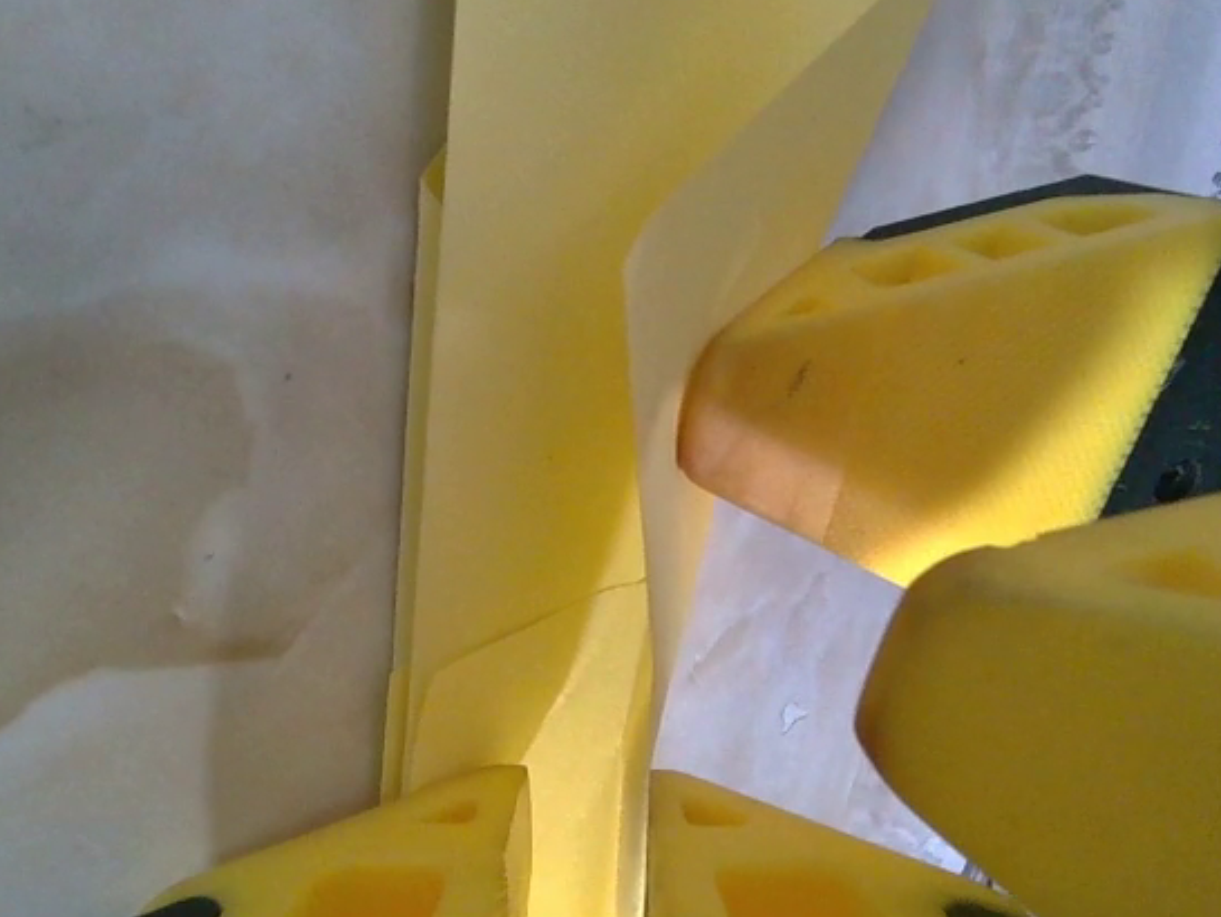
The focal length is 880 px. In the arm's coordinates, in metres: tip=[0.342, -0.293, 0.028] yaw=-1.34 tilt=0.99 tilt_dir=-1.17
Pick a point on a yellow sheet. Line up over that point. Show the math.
Yellow sheet: pixel (616, 68)
Spot straight below the gripper: (507, 779)
Gap right in the picture ≈ 0.018 m
Gap up in the picture ≈ 0.076 m
Picture right, in the arm's axes = (cos(yaw), sin(yaw)) = (cos(-1.34), sin(-1.34)) = (0.229, -0.973)
Picture up, in the arm's axes = (-sin(yaw), cos(yaw)) = (0.973, 0.229)
Move = gap right * picture right + gap up * picture up = 0.018 * (0.229, -0.973) + 0.076 * (0.973, 0.229) = (0.078, 0.000) m
Goal = tip + move = (0.342, -0.293) + (0.078, 0.000) = (0.420, -0.293) m
Distance to move = sqrt(0.078^2 + 0.000^2) = 0.078 m
Lined up before the move (within 0.02 m)? 0.078 >= 0.02, so no
